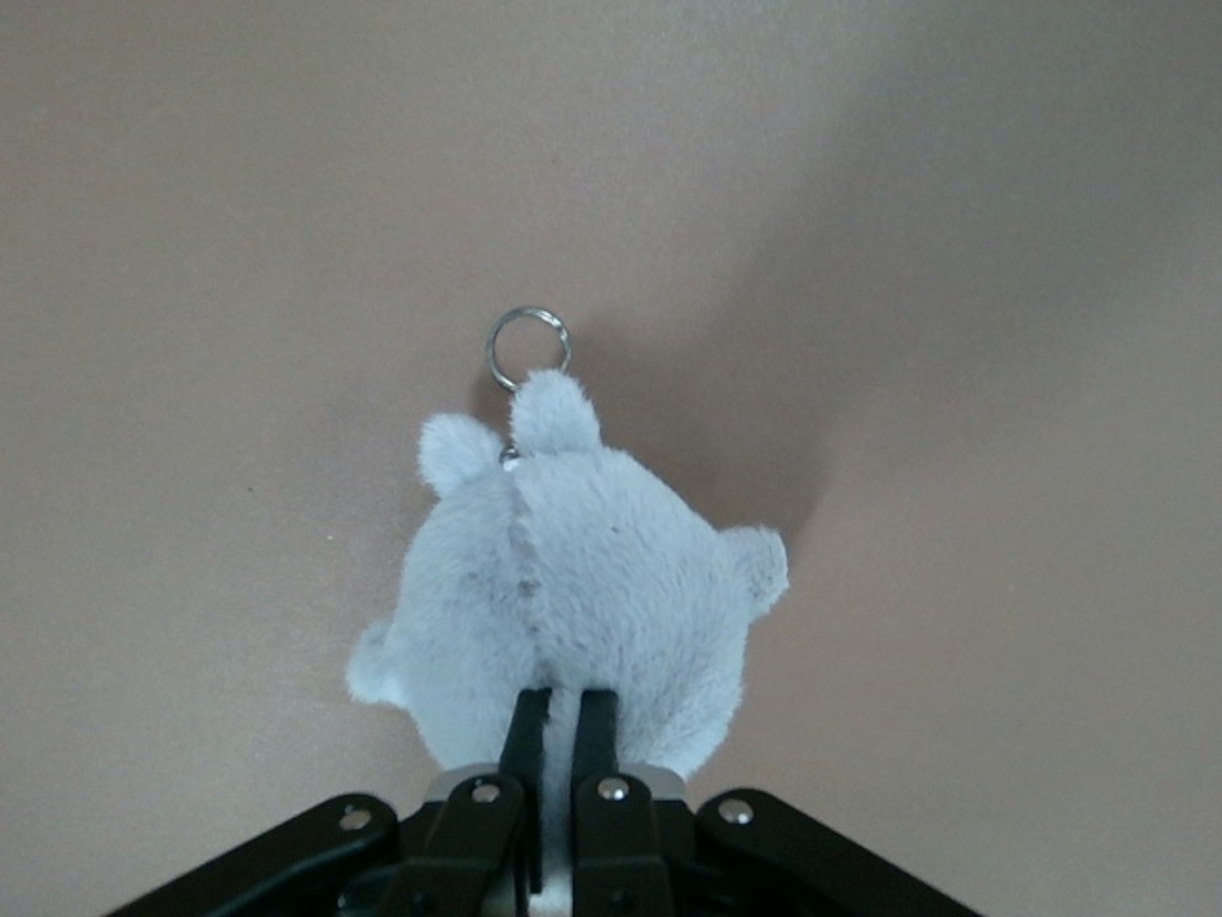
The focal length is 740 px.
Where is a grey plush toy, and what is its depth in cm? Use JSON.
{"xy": [562, 574], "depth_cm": 15.4}
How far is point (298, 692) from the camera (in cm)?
24.3
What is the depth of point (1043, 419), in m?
0.215
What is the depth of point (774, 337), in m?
0.212
